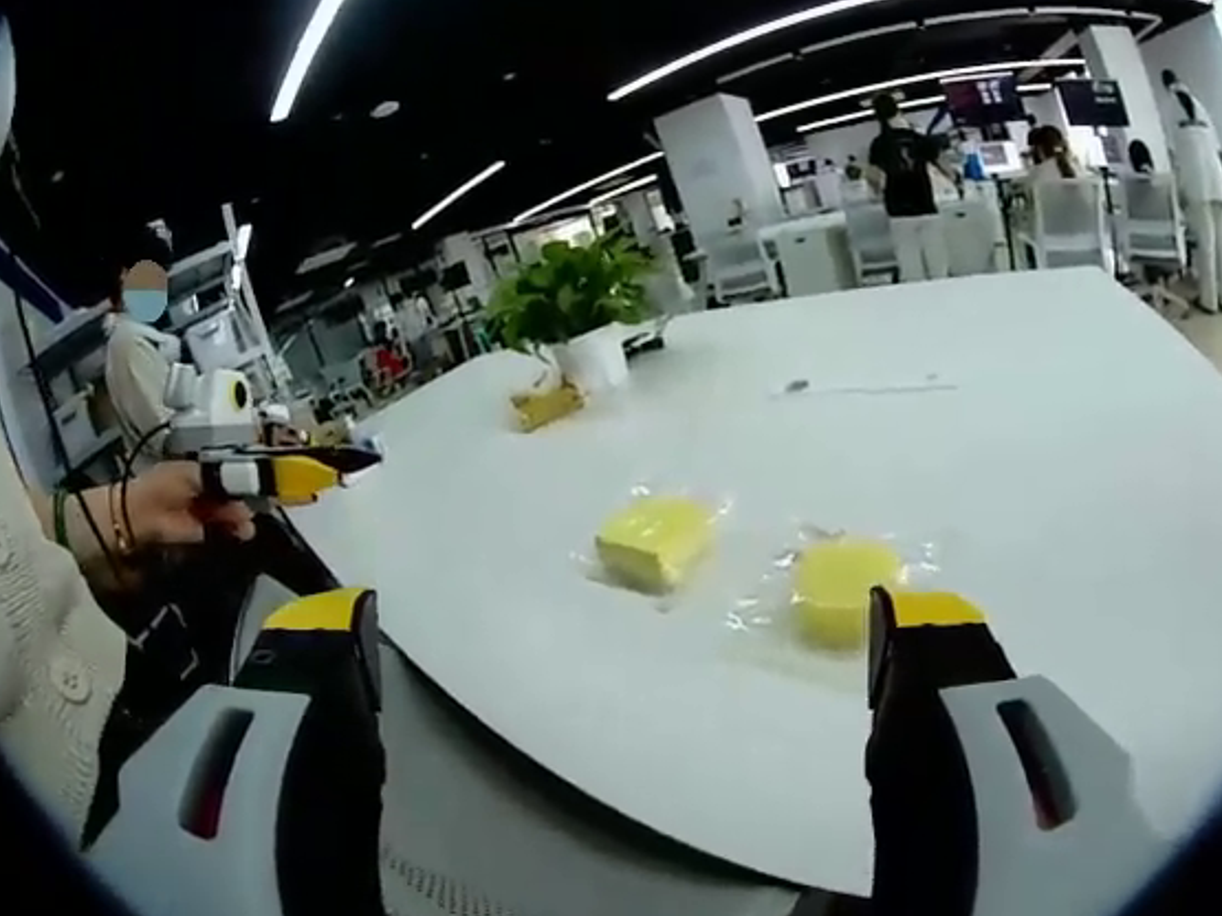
Please work out how wide the yellow silicone block at pixel x=650, y=542 is. (Unit: mm) Leave out the unit. -> 102
How far away from the viewer does the yellow silicone block at pixel x=650, y=542 sit? (Unit: mm) Leave out the unit. -> 390
Please give distance of the yellow silicone block at pixel x=650, y=542 from the potted plant at pixel x=558, y=309. (Unit: mm) Leave out the unit. -> 623
